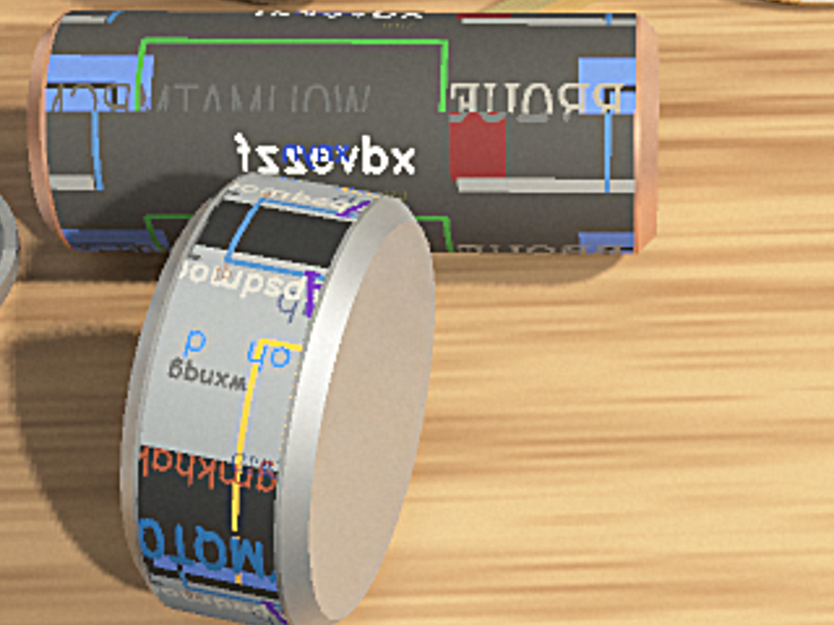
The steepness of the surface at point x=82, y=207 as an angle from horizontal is 82 degrees.
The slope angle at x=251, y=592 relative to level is 89 degrees.
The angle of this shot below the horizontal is 50 degrees.
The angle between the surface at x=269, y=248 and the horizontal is 4 degrees.
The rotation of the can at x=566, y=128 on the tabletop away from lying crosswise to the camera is 4 degrees.
